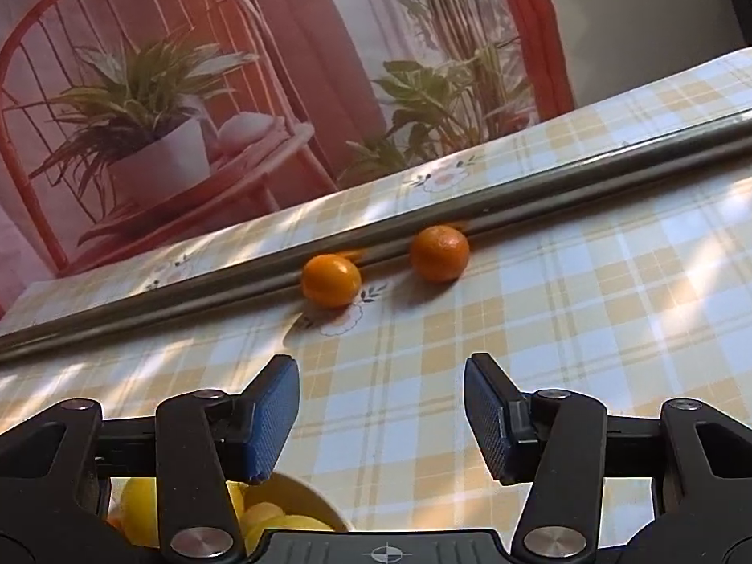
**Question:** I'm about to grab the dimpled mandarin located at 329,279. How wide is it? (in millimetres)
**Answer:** 40 millimetres

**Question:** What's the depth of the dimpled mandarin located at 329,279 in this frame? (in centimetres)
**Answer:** 38.7 centimetres

